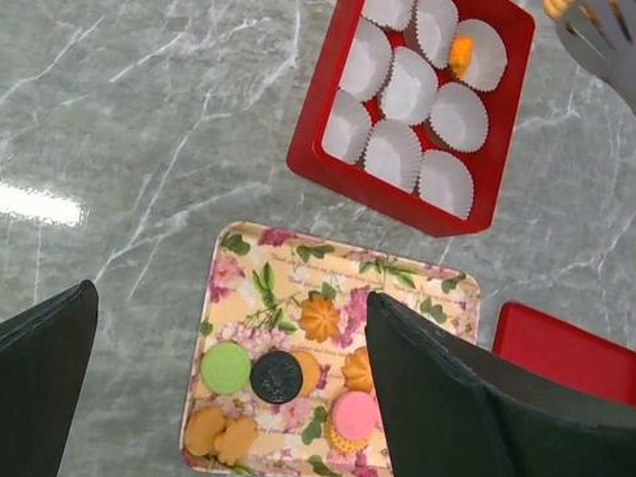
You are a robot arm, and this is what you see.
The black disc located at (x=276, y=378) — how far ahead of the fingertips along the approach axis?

11 centimeters.

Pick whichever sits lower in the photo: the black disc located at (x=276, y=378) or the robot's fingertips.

The black disc located at (x=276, y=378).

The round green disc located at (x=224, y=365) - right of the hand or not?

No.

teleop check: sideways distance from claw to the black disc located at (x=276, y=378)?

Right by 3 centimeters.

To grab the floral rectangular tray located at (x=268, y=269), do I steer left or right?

Right.

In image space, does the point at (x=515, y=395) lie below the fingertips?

Yes.

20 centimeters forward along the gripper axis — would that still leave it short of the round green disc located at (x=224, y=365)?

No.

